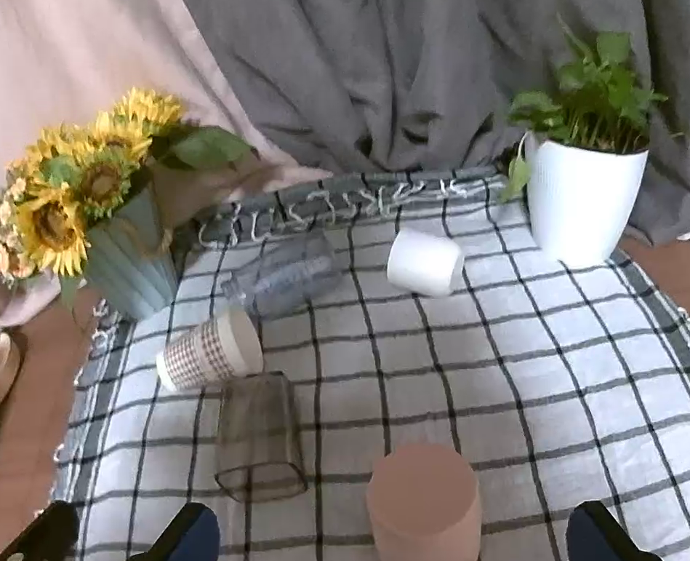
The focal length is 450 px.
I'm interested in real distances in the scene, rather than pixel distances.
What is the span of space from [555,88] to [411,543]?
0.58 m

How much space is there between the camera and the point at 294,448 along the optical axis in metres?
0.32

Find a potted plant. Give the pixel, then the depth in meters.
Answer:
(582,201), 0.427 meters

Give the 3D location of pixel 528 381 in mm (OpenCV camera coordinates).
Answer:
(165, 87, 373)

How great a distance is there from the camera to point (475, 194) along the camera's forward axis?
0.61 metres

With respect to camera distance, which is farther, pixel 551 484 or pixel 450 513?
pixel 551 484

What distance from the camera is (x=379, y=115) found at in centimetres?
56.9

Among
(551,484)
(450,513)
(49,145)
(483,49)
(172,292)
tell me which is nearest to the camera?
(450,513)

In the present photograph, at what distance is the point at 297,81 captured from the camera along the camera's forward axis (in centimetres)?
51.7

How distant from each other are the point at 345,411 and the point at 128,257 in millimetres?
319

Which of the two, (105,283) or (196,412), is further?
(105,283)

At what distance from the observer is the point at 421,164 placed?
0.63 metres

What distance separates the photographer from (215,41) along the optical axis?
546mm

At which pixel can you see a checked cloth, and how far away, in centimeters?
(568, 404), 34.5 centimeters

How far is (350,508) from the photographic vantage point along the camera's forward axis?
12.28 inches

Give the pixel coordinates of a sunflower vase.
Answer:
[131,259]

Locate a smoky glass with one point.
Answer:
(259, 448)

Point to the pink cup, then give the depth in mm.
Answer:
(424, 524), 196 mm

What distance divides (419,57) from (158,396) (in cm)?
48.8

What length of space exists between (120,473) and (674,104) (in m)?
0.74

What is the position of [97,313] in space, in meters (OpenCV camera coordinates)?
(-0.372, 0.031, 0.603)

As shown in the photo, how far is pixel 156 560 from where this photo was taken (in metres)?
0.08
